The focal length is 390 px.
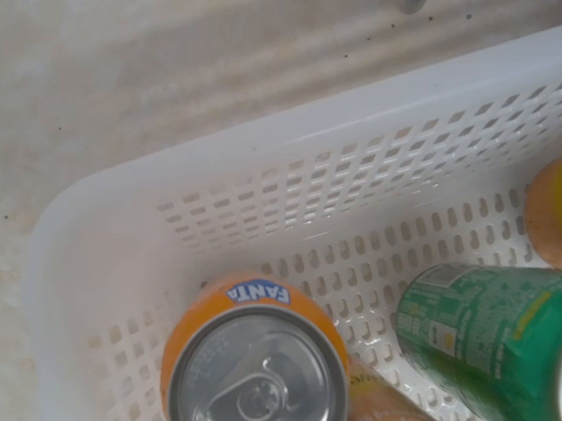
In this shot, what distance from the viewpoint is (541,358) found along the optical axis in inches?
5.19

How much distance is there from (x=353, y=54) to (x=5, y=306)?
253 millimetres

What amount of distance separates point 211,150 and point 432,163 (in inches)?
4.34

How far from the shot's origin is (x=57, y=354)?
12.0 centimetres

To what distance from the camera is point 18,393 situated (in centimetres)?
21.2

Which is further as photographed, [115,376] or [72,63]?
[72,63]

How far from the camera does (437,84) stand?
0.143m

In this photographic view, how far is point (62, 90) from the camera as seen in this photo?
8.89 inches

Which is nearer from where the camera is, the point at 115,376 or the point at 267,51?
the point at 115,376

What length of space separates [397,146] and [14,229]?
0.216 metres

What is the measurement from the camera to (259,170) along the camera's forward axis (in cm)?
14.3

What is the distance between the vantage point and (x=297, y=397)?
0.113m

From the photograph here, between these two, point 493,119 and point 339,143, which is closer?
point 339,143

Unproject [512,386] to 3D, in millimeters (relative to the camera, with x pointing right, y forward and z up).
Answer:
(77, 137, -56)

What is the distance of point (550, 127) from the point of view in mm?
202

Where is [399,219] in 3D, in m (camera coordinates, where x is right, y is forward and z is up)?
(0.068, 0.239, -0.006)

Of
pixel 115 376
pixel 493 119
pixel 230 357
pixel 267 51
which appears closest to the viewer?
pixel 230 357

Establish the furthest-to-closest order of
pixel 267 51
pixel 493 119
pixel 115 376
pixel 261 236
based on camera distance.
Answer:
pixel 267 51 → pixel 261 236 → pixel 493 119 → pixel 115 376

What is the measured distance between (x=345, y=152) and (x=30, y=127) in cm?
19.0

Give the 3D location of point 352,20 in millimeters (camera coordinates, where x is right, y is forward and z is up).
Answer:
(41, 247, 105)

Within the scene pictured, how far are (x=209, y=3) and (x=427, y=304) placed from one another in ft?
0.659

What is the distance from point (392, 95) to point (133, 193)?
0.094m

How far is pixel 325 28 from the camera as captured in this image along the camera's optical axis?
0.245m
